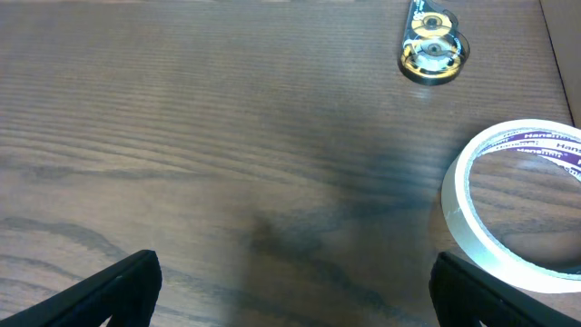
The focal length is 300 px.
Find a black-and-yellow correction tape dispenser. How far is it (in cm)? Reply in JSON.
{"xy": [434, 45], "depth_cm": 21.3}
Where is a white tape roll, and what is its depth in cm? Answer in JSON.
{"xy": [547, 139], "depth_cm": 16.8}
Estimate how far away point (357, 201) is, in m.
0.184
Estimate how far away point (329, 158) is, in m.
0.199
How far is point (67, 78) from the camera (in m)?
0.269
